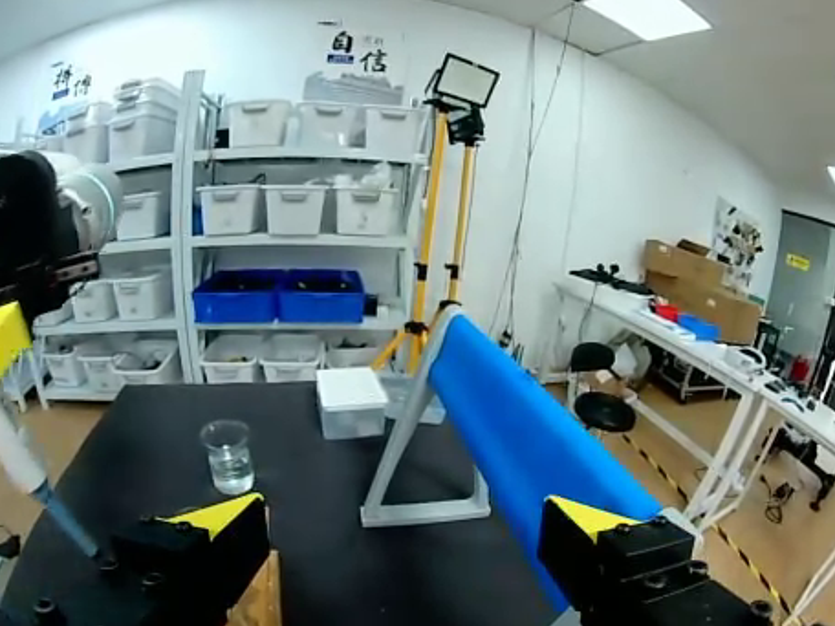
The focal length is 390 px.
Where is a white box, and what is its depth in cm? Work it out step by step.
Location: (352, 399)
Endpoints: (318, 406), (388, 400)
Span in the image = √((388 - 318)² + (406 - 400)²) = 70 px
True span ≈ 10.9 cm
Depth = focal length × true span / span in the image = 390 × 10.9 / 70 = 60.7 cm
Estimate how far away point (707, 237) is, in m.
2.893
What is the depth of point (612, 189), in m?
2.495
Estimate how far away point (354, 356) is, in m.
2.174
